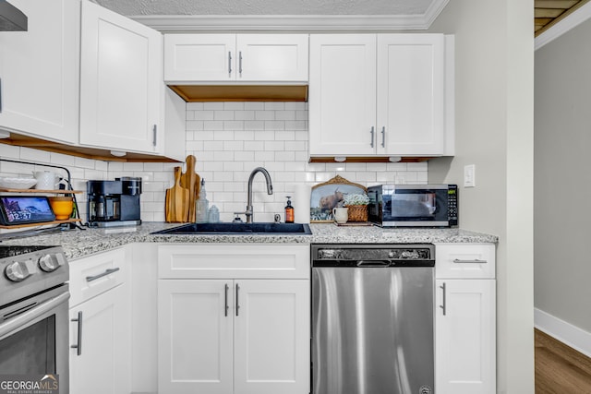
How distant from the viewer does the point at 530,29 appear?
155cm

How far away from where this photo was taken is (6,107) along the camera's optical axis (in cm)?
129

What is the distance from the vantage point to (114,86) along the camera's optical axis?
184 cm

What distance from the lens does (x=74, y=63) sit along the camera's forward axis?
1.66 m

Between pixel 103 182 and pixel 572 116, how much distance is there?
11.2 feet

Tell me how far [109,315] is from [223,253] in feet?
1.93

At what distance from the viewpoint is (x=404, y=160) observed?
2.36 meters

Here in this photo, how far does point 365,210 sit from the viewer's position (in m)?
2.25

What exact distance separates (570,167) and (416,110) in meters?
1.47

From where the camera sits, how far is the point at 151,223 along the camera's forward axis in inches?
90.9

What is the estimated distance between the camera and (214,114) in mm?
2420

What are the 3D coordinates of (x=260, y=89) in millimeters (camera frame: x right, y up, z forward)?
(-238, 737, 2180)

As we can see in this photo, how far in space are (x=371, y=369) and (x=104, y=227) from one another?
5.80 feet

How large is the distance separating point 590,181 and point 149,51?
318 cm

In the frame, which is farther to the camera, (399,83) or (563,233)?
(563,233)

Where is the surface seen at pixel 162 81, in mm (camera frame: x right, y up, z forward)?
(-863, 747, 2049)

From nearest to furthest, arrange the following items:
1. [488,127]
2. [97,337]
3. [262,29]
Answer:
[97,337]
[488,127]
[262,29]

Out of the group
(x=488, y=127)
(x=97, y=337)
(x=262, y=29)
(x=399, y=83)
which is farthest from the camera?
(x=262, y=29)

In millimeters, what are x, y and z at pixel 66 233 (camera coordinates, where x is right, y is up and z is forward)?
(-1215, -196, 1684)

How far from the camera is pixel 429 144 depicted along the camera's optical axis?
203cm

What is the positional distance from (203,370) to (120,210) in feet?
3.69

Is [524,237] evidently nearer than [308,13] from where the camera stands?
Yes

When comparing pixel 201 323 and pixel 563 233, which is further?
pixel 563 233
